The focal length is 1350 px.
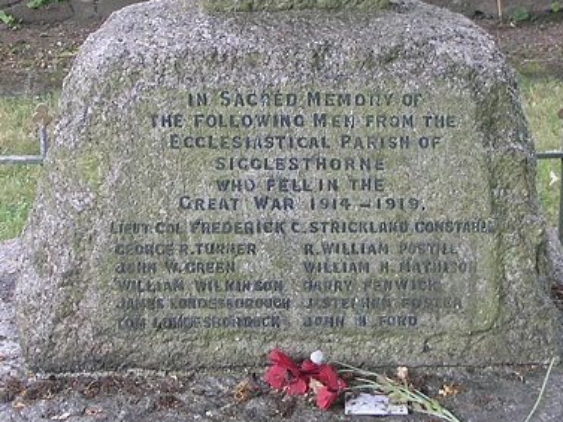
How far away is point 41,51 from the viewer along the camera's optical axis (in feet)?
30.6

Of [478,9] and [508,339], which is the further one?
[478,9]

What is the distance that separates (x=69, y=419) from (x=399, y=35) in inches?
49.8

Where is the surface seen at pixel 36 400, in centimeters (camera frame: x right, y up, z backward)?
(-61, -47, -339)

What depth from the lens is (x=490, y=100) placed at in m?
3.40

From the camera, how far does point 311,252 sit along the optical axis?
3519 millimetres

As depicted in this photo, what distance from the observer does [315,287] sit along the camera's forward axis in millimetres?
3534

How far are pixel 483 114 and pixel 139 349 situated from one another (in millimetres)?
1081

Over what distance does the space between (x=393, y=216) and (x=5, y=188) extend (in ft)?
11.4

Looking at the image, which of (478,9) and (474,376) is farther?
(478,9)

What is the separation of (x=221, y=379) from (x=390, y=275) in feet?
1.70

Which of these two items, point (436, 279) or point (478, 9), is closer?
point (436, 279)

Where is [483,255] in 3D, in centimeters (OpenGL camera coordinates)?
(52, -12, -350)

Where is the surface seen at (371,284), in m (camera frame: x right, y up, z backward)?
(0.23, -0.19, -3.53)

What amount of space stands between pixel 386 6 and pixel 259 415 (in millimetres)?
1142

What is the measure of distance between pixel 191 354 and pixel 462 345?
71 centimetres

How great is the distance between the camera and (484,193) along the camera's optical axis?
3.45m

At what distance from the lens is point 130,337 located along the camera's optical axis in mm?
3545

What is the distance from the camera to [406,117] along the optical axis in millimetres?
3422

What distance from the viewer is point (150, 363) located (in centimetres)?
356

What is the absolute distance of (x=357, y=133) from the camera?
3.44m
